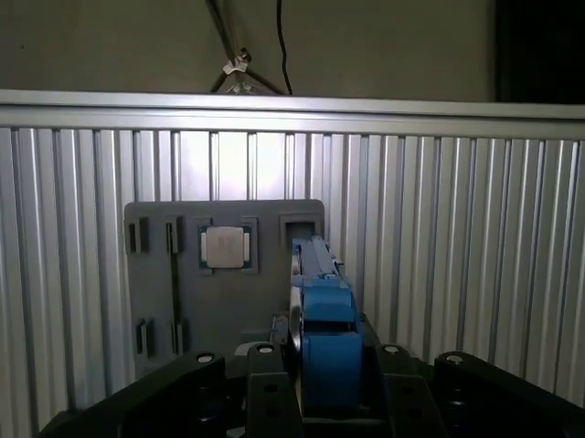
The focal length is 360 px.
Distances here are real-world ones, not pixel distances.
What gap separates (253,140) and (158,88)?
0.856 m

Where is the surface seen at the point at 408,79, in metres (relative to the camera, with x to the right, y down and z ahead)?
(0.364, -0.456, 1.139)

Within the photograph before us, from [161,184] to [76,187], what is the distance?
0.287ft

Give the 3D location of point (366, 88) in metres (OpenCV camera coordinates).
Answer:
(0.228, -0.422, 1.127)

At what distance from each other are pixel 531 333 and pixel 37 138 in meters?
0.584

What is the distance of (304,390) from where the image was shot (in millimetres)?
126

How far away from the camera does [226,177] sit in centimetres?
37.8

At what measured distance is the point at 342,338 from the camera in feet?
0.414

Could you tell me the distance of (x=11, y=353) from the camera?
0.385 m

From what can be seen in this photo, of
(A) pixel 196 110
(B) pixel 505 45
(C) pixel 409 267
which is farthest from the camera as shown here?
(B) pixel 505 45

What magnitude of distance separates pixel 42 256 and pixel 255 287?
0.227 metres

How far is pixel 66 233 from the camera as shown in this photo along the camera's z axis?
37.5 centimetres

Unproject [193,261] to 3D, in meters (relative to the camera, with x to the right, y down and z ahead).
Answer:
(-0.104, 0.040, 0.376)

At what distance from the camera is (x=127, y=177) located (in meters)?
0.371

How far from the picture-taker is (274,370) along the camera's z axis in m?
0.101

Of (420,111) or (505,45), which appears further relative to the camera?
(505,45)

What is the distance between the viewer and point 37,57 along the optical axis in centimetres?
105.7

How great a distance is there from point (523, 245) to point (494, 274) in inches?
1.78

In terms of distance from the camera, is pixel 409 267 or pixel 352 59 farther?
pixel 352 59

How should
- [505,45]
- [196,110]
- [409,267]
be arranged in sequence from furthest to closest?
[505,45] > [409,267] > [196,110]

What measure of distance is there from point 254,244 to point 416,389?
0.961ft

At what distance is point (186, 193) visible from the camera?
377 millimetres

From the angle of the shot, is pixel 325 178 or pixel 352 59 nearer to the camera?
pixel 325 178
